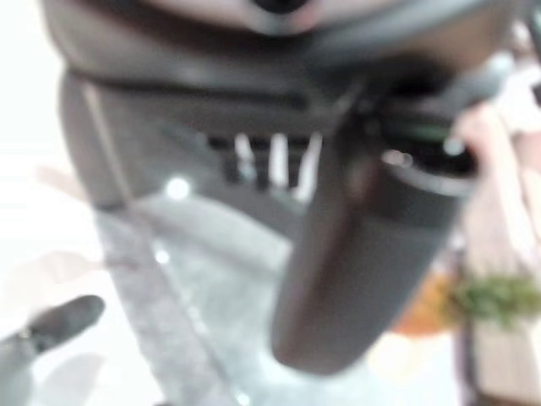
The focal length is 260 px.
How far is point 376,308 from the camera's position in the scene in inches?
2.81

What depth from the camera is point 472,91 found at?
6.2cm

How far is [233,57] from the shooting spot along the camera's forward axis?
0.048 metres

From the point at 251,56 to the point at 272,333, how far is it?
0.305 feet

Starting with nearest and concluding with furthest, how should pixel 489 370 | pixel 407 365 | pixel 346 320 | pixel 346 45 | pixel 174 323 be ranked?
pixel 346 45 < pixel 346 320 < pixel 407 365 < pixel 174 323 < pixel 489 370

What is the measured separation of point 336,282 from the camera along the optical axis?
69mm

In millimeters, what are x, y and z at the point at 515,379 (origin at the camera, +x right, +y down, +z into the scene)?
(983, 700, 1056)

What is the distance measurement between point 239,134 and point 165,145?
271 millimetres

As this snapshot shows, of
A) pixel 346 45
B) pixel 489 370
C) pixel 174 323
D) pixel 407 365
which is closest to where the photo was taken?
pixel 346 45

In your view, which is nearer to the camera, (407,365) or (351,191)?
(351,191)

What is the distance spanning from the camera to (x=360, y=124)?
60 millimetres

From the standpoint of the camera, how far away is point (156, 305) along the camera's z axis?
0.520 metres

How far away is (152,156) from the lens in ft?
1.065

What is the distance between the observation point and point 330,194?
6.5 centimetres

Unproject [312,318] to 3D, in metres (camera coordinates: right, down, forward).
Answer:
(0.009, 0.033, 0.079)

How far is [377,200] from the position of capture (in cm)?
5.3

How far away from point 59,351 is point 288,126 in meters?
0.605

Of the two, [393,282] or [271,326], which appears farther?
[271,326]

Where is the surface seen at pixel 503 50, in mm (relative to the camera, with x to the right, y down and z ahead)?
(49, -36, 56)

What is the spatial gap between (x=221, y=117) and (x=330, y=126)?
0.028 metres

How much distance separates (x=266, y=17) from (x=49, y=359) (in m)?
0.625

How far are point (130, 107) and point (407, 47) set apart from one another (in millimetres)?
65

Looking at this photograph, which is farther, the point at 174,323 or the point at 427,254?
the point at 174,323
